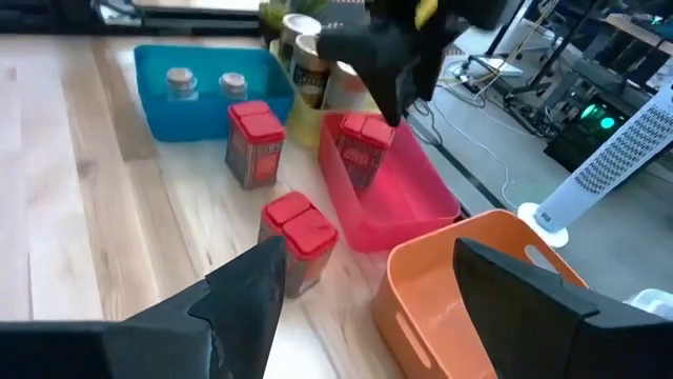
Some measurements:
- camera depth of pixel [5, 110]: 38.8 centimetres.
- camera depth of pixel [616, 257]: 188.9 centimetres.
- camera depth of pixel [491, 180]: 212.4 centimetres.
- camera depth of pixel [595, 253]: 186.7 centimetres.
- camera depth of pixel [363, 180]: 45.0 centimetres.
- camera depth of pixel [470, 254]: 9.5 centimetres.
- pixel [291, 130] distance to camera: 49.5 centimetres.
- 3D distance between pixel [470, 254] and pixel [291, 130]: 42.7 centimetres.
